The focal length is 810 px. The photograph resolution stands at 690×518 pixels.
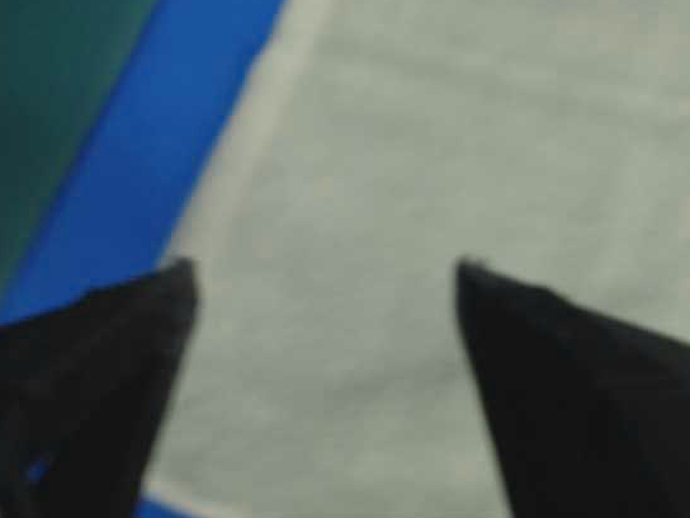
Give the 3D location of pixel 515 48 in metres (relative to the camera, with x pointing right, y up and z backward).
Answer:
(0.065, 0.080, -0.308)

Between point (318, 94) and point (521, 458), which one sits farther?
point (318, 94)

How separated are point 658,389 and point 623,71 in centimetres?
23.2

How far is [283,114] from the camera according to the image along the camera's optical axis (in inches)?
12.47

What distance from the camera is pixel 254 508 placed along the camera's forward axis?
0.300m

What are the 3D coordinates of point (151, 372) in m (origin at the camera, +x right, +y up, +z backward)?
(-0.034, -0.020, -0.142)

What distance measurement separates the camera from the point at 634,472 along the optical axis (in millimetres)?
90

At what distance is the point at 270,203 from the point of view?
313 mm

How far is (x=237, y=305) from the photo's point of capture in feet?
1.014

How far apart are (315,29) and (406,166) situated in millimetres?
67

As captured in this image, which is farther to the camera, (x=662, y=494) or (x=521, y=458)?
(x=521, y=458)

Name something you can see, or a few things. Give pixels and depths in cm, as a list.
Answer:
- towel [461, 119]: 30.7 cm

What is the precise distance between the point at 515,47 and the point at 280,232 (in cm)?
11.4

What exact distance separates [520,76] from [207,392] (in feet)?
0.553

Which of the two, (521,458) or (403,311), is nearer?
(521,458)

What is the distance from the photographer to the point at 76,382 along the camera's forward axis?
0.104 meters

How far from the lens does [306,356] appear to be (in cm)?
30.4

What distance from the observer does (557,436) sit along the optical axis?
132 millimetres
